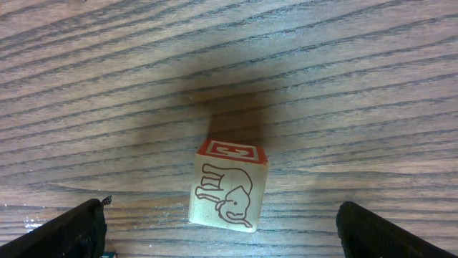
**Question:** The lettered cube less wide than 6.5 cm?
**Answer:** Yes

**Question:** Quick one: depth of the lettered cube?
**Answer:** 9.3 cm

